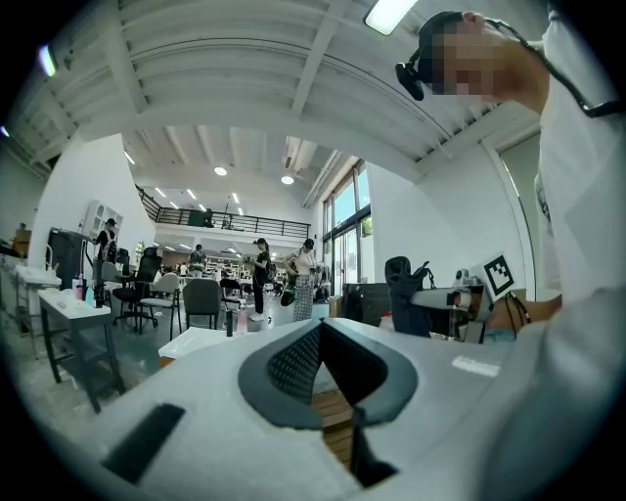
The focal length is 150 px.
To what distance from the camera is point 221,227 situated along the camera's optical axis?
6.03m

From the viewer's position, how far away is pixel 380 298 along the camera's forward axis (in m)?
1.84

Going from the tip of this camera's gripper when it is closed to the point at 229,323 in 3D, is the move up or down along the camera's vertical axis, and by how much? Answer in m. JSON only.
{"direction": "down", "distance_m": 0.456}

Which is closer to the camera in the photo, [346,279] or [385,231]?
[385,231]

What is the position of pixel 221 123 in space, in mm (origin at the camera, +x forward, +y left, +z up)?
(1113, 1001, 1295)

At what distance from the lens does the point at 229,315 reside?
0.85m

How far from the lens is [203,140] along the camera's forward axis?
174.18 inches

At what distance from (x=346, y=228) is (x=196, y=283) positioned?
4120mm

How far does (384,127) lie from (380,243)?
198.9cm

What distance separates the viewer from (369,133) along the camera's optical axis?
4.935 ft

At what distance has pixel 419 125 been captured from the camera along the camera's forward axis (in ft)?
4.08

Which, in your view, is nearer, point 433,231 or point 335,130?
point 335,130

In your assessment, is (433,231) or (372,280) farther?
(372,280)

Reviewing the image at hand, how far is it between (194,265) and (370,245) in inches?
190.35

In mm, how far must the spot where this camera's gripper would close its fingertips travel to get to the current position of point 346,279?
4555

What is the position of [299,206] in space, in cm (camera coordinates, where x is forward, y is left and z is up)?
(723.9, 85.7, 201.1)

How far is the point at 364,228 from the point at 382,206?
118.9 centimetres

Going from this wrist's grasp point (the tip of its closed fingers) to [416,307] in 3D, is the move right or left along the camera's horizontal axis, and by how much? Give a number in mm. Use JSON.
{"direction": "right", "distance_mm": 157}

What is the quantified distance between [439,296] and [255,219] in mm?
7149

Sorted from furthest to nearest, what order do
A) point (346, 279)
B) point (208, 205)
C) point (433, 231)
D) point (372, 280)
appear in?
1. point (208, 205)
2. point (346, 279)
3. point (372, 280)
4. point (433, 231)

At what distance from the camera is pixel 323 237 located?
6178 millimetres

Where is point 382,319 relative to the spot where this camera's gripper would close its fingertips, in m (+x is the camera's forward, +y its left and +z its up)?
(1.401, -0.751, -0.783)

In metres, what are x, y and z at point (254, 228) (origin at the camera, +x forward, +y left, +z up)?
(6.432, 2.843, 0.844)

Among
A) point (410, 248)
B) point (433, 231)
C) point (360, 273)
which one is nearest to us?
point (433, 231)

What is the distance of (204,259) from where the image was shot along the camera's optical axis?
373.9 centimetres

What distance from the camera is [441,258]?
1.60m

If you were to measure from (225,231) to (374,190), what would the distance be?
5.97 meters
